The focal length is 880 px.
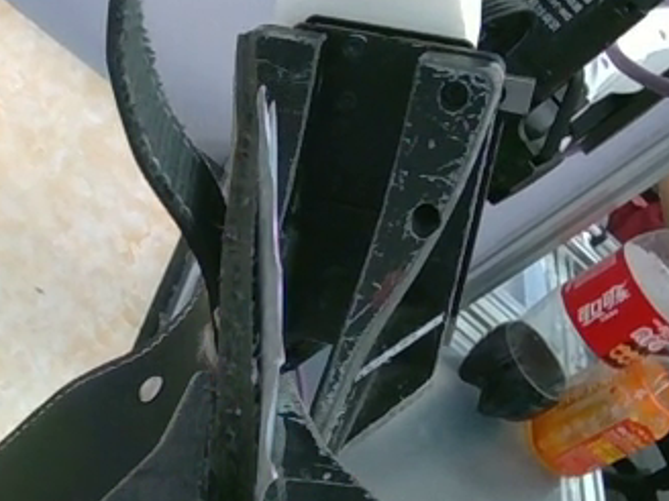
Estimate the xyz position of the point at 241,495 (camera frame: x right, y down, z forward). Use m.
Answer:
(-0.010, 0.026, 0.091)

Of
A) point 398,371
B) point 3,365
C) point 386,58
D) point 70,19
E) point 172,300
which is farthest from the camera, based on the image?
point 70,19

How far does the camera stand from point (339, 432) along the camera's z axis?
23.5 centimetres

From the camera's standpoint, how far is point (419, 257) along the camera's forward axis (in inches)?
9.22

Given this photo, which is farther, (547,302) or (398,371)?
(547,302)

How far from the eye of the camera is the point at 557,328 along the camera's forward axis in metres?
0.954

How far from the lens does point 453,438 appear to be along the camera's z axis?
91.9 cm

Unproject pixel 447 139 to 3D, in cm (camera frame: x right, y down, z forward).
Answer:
(2.9, -2.9, 23.4)

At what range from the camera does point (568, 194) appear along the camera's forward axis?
943mm

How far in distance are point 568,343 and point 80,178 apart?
0.534 meters

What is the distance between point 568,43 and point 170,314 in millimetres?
489

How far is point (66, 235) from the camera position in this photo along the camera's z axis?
69.4 cm

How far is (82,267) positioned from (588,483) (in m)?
0.678

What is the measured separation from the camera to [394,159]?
0.783 feet

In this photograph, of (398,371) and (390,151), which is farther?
(398,371)

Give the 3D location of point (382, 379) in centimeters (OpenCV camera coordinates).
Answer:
(1.3, 3.8, 26.2)

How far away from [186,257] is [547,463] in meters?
0.494

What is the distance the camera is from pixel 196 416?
0.118 meters

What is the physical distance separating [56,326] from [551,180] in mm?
538

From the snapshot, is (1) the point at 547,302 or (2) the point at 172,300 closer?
(2) the point at 172,300

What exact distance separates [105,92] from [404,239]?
0.667 metres

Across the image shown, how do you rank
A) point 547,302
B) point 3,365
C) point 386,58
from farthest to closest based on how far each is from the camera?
point 547,302 > point 3,365 > point 386,58

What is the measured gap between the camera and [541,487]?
98.7cm
